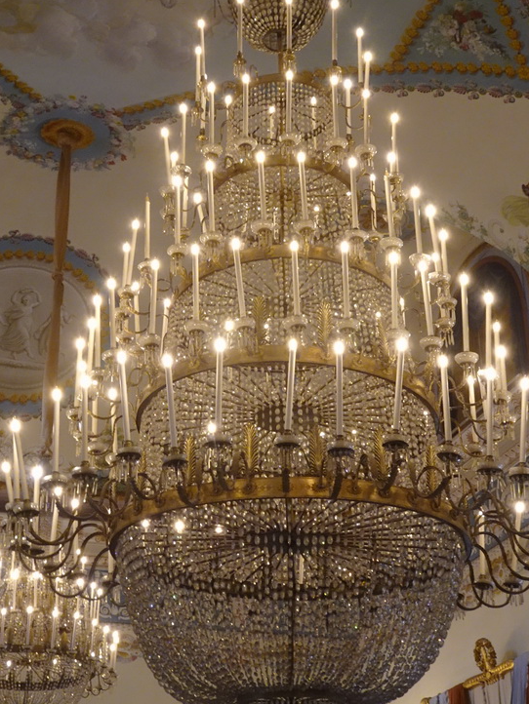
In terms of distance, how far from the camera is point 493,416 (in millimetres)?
3817

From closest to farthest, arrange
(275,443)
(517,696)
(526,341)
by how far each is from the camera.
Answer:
(275,443) < (517,696) < (526,341)

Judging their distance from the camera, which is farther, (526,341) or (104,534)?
(526,341)

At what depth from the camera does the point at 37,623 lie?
6.67m

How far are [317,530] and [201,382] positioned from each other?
2.51 ft

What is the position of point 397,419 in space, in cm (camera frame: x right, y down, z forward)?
(40, 21, 317)

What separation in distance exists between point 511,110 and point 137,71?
2732mm

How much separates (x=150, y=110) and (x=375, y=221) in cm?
425

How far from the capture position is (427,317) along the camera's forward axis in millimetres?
3771

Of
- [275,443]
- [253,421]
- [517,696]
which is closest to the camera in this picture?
[275,443]

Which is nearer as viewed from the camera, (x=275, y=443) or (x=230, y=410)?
(x=275, y=443)

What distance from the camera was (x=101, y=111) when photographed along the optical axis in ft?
26.6

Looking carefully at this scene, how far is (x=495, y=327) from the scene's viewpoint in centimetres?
420

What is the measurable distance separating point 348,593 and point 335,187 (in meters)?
1.89

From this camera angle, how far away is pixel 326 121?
474 cm

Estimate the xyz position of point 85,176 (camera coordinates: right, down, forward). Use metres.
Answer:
(-1.52, -1.49, 8.84)

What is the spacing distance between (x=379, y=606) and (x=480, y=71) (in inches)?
196

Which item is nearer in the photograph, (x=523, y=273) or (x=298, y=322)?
(x=298, y=322)

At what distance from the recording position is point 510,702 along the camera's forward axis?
7.55 m

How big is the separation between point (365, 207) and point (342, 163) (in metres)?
0.42

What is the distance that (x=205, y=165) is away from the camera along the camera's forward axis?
4.11 metres

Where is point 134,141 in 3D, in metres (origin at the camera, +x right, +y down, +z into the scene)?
(-1.05, -1.70, 8.43)

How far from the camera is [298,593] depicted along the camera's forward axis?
10.7 feet
